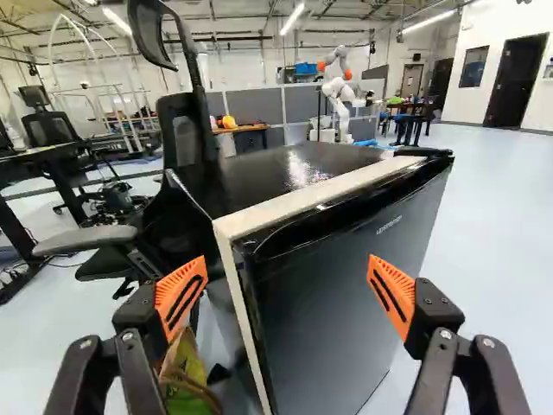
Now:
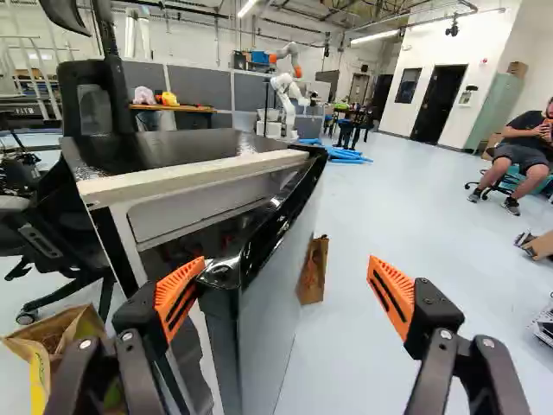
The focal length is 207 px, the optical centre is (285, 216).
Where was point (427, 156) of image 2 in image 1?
[509, 142]
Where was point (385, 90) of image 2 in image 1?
[445, 76]
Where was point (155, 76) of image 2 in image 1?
[215, 103]
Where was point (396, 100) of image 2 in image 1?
[460, 85]
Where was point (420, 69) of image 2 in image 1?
[487, 47]
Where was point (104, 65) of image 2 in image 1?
[192, 96]
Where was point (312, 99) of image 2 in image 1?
[368, 99]
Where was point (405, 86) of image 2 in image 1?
[470, 68]
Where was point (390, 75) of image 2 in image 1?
[449, 59]
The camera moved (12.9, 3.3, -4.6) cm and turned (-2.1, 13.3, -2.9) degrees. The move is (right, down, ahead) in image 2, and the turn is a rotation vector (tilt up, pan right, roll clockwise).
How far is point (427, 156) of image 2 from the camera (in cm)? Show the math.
In image 1: (509, 142)
Lens distortion: too large to triangulate
Depth by eye ≈ 479.4 cm
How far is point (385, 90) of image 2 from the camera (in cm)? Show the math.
In image 1: (445, 76)
Lens distortion: small
Corrected for the turn = (445, 76) rotated by (2.1, -13.3, 2.9) degrees = (387, 91)
Shift in x = 387 − 385 = 2 px, too small to triangulate
Depth by eye ≈ 714.4 cm
